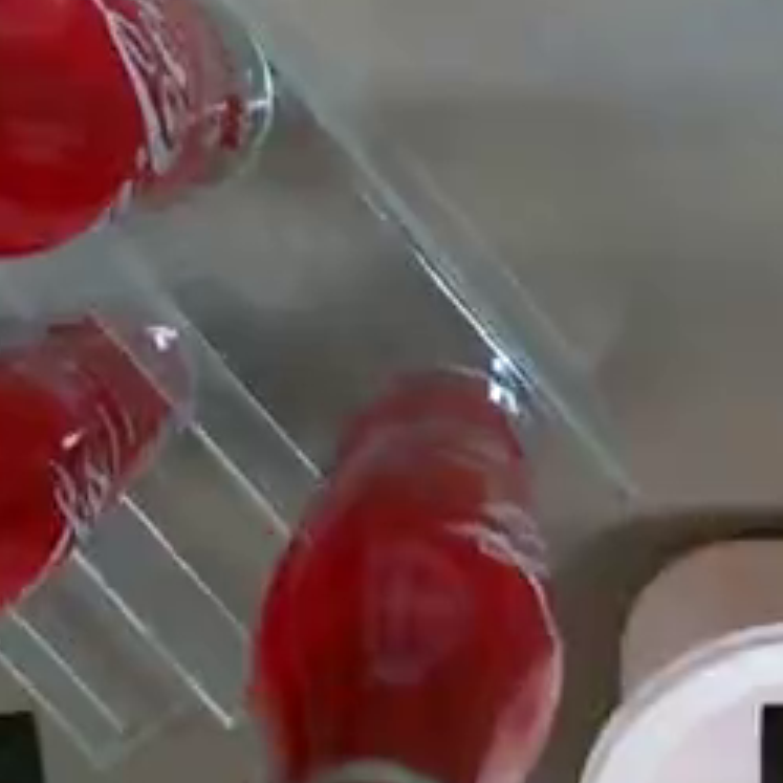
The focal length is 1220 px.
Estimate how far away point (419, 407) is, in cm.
27.6
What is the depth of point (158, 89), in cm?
19.8
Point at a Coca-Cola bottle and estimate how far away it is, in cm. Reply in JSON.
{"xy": [397, 696], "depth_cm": 15.8}
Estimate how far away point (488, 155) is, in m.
0.440
